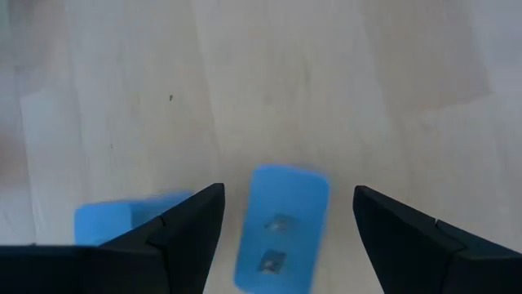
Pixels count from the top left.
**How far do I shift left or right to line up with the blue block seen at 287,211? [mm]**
left 2 millimeters

